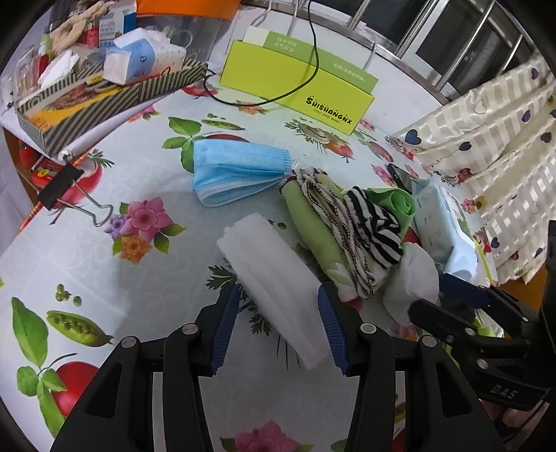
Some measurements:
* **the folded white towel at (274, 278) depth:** 12 centimetres
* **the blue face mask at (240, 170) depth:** 16 centimetres
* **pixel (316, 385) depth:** 11 centimetres
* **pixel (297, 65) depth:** 27 centimetres
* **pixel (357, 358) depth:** 6 centimetres
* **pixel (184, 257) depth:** 13 centimetres
